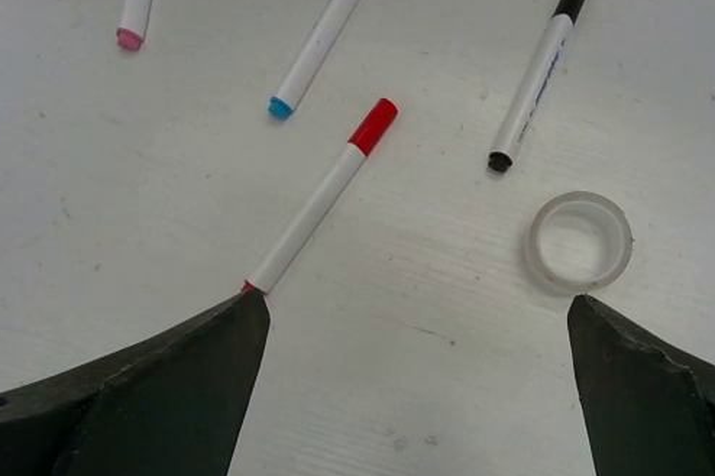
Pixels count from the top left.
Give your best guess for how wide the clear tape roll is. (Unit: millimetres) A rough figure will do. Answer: 52 mm
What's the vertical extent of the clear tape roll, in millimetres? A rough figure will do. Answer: 18 mm
